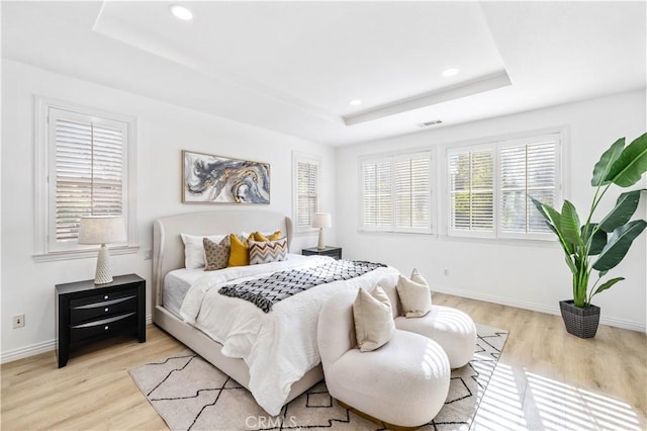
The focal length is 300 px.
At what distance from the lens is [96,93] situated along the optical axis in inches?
120

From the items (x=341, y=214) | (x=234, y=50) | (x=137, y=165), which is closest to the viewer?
(x=234, y=50)

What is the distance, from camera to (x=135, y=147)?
331 centimetres

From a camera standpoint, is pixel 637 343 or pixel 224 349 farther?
pixel 637 343

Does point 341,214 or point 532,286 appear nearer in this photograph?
point 532,286

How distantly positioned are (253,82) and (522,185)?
3591 mm

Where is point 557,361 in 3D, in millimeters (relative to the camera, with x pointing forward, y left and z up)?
(2584, -2017, -1259)

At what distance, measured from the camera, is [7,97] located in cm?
258

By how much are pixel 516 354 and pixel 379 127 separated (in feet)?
10.8

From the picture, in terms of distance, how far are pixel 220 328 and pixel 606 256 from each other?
3634mm

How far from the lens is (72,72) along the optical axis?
110 inches

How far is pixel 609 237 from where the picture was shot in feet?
10.9

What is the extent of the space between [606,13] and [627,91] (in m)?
1.97

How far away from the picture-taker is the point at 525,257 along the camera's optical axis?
3.93 m

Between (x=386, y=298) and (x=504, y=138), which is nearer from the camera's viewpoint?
(x=386, y=298)

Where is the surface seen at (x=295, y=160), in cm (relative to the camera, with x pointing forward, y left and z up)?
(513, 48, 94)

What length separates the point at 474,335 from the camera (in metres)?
2.49

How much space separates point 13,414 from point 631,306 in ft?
18.2

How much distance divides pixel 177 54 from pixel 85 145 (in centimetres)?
136

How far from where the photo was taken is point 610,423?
1.86 m

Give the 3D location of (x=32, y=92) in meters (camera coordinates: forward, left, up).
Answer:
(2.69, 2.61, 1.10)

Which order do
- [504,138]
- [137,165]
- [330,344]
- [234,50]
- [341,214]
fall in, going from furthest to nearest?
1. [341,214]
2. [504,138]
3. [137,165]
4. [234,50]
5. [330,344]

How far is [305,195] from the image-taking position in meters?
5.36
